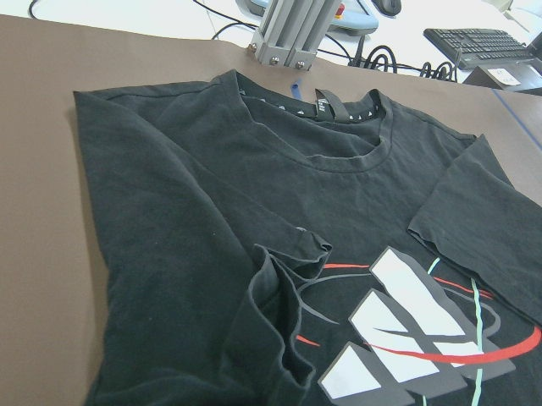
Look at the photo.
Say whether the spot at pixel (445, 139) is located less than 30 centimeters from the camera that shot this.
nope

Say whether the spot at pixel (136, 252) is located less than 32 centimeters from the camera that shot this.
yep

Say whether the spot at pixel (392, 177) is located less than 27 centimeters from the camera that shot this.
nope

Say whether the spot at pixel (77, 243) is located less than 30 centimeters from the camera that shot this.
yep

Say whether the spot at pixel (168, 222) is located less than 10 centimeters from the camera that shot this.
nope

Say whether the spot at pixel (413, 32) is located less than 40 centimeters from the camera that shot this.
nope

